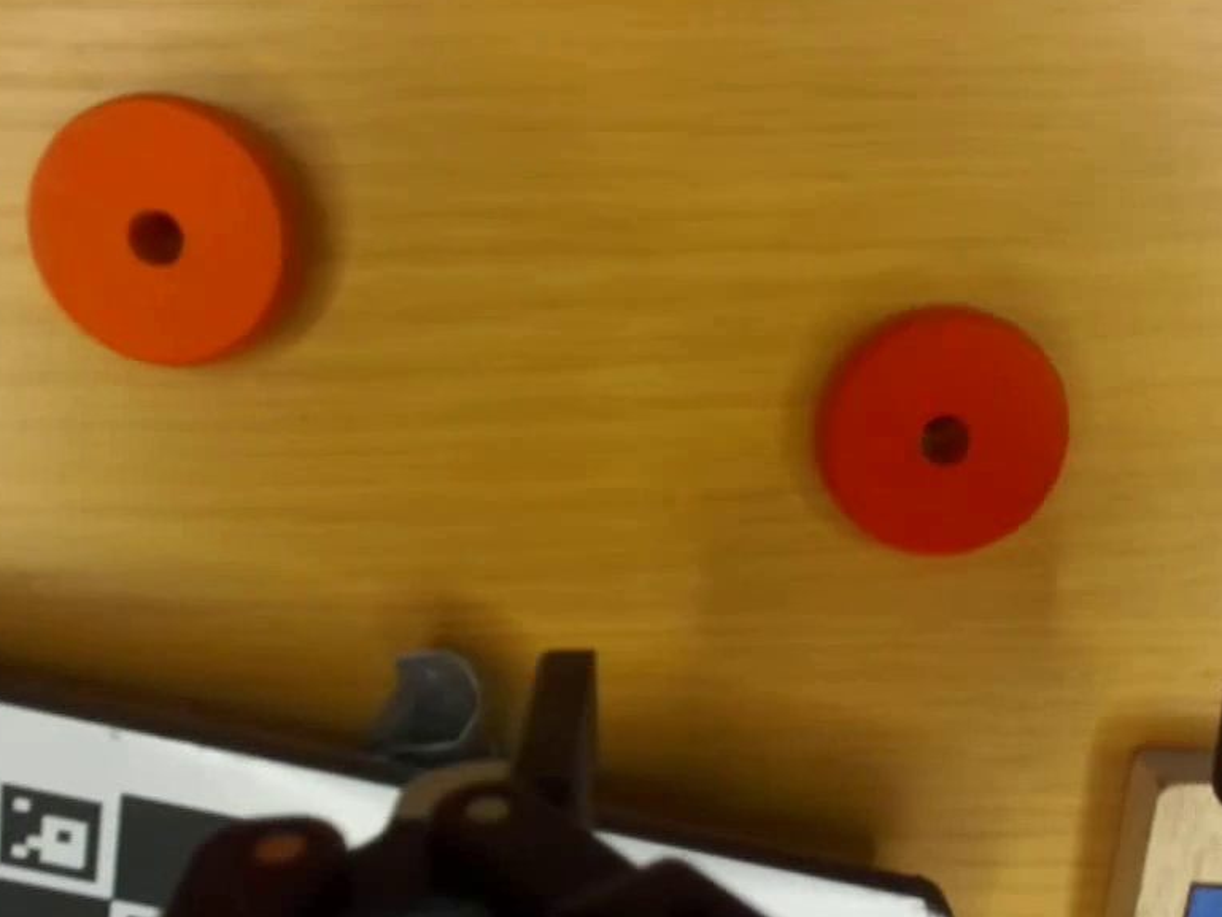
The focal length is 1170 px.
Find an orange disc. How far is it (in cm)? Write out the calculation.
Pixel: (161, 213)
Edge pixels: (162, 96), (162, 363)
Apparent size = 363 − 96 = 267 px
Real size ≈ 3.6 cm
Depth = focal length × real size / apparent size = 1170 × 3.6 / 267 = 15.8 cm
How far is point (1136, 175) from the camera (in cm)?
17.0
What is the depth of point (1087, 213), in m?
0.172
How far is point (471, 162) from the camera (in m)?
0.168
